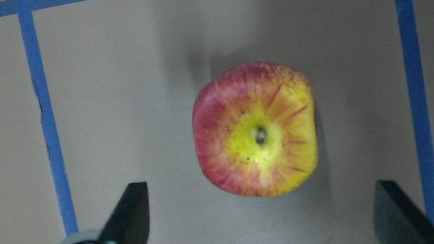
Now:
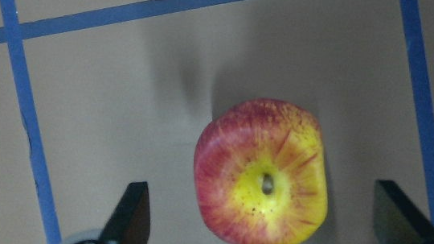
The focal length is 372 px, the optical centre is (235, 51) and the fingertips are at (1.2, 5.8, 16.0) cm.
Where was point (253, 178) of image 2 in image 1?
[248, 130]
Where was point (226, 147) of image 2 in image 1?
[221, 101]
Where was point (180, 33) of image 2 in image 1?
[181, 2]
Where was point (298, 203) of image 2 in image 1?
[289, 151]
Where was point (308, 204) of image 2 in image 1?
[298, 152]
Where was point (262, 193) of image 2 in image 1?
[256, 144]
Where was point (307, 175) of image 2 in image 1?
[297, 125]
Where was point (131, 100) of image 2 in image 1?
[136, 67]
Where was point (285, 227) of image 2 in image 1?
[277, 174]
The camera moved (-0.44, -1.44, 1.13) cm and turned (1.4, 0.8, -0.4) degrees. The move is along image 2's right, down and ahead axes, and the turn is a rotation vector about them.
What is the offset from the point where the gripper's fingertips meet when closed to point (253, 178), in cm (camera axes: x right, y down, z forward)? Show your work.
Match in image 1: (248, 130)
Lens distortion: small
With the camera's turn undone = (248, 130) rotated by (-1.4, -0.8, 0.4) degrees = (242, 140)
Disparity in y = 140 − 178 = -38 px
Pixels from centre = 140 − 51 = 89 px
Depth = (focal length × move down − pixels from centre × move ahead) / disparity = (372 × (-1.44) − 89 × 1.13) / (-38) = (-535.68 − 100.57) / (-38) = -636.25 / (-38) = 16.7 cm
Right of the camera = (x − centre x) × depth / focal length = (253 − 235) × 16.7 / 372 = 0.8 cm
Down from the camera = (y − centre y) × depth / focal length = (178 − 51) × 16.7 / 372 = 5.7 cm
Offset = (right, down, depth) − fingertips = (0.8, 5.7, 16.7) − (1.2, 5.8, 16.0) = (-0.4, -0.1, 0.7) cm
Between the fingers? maybe
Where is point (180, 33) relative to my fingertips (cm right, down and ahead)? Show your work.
Match in image 1: (181, 2)
Lens distortion: small
With the camera's turn undone = (181, 2) rotated by (-1.4, -0.8, 0.4) degrees = (176, 11)
Disparity in y = 11 − 33 = -22 px
Pixels from centre = 11 − 51 = -40 px
Depth = (focal length × move down − pixels from centre × move ahead) / disparity = (372 × (-1.44) − (-40) × 1.13) / (-22) = (-535.68 − (-45.2)) / (-22) = -490.48 / (-22) = 22.3 cm
Right of the camera = (x − centre x) × depth / focal length = (180 − 235) × 22.3 / 372 = -3.3 cm
Down from the camera = (y − centre y) × depth / focal length = (33 − 51) × 22.3 / 372 = -1.1 cm
Offset = (right, down, depth) − fingertips = (-3.3, -1.1, 22.3) − (1.2, 5.8, 16.0) = (-4.5, -6.9, 6.3) cm
Between the fingers? no
